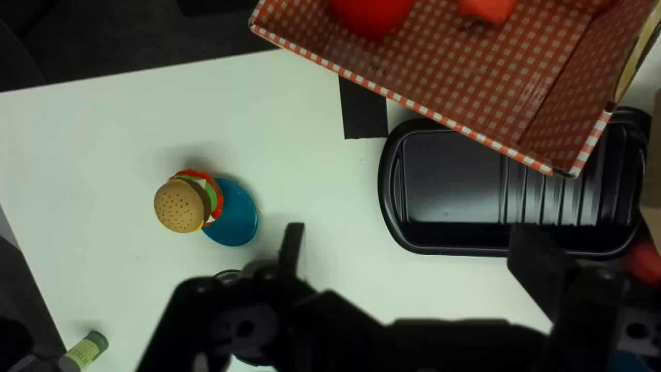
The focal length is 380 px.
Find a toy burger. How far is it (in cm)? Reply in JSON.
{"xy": [189, 197], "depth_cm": 43.9}
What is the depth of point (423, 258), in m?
0.46
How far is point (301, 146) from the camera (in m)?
0.45
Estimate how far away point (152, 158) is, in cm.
51.1
